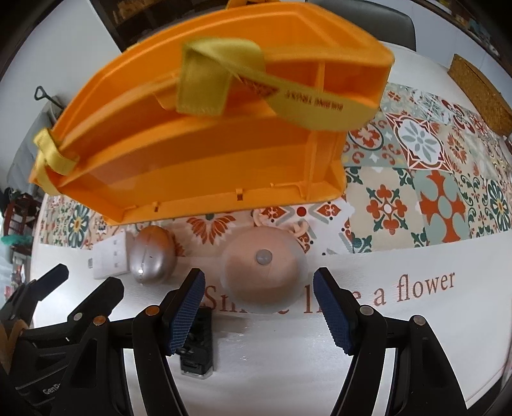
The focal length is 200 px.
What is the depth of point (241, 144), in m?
0.12
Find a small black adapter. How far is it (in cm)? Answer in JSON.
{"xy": [198, 345], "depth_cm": 14.1}
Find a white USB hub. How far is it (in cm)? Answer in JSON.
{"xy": [108, 256], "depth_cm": 18.9}
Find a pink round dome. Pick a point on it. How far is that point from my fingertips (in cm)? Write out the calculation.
Where the fingertips would meet: pixel (260, 275), depth ≈ 12.9 cm
Pink round dome: pixel (263, 272), depth ≈ 14.0 cm
Forward = object depth − fingertip depth = 14.0 − 12.9 = 1.1 cm
Right of the fingertips ≈ 0.2 cm
Down from the fingertips ≈ 0.1 cm
Total distance = √(forward² + right² + down²) = √(1.1² + 0.2² + 0.1²) = 1.1 cm
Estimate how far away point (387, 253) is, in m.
0.16
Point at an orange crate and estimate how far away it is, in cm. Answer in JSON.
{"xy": [204, 153], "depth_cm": 12.6}
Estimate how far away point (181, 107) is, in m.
0.07
